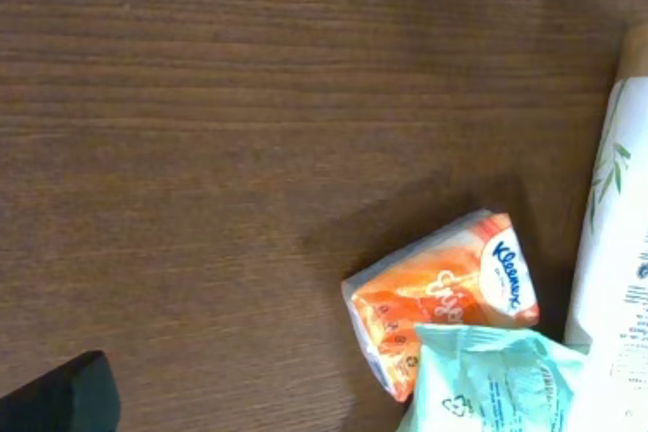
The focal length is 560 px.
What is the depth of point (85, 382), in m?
0.085
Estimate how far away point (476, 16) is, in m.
0.261
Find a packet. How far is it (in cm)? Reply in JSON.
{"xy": [481, 431], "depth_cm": 21.3}
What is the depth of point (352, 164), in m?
0.242
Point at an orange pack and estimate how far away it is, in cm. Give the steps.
Location: (454, 281)
Opposite edges: (363, 346), (521, 256)
Size in pixels = √((521 − 363)² + (346 − 256)²) = 182 px
Real size ≈ 7.6 cm
Depth = focal length × real size ÷ size in pixels = 560 × 7.6 ÷ 182 = 23.4 cm
